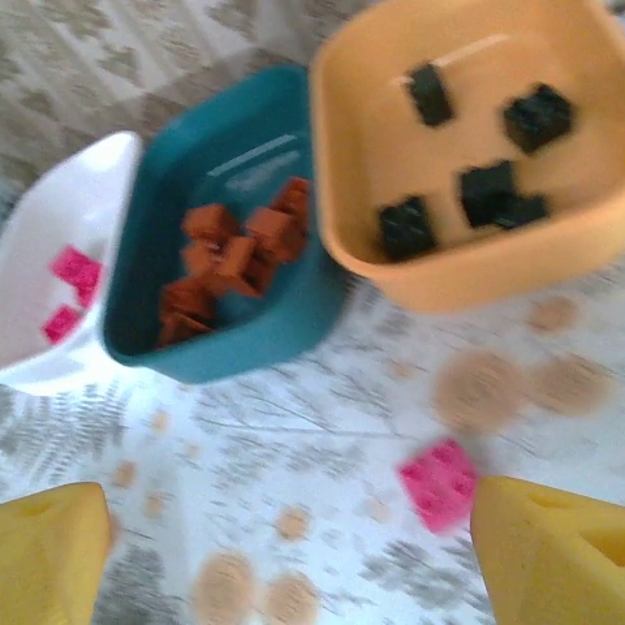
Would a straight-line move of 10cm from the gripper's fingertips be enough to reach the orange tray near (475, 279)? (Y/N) N
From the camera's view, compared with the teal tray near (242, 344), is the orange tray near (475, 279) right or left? right
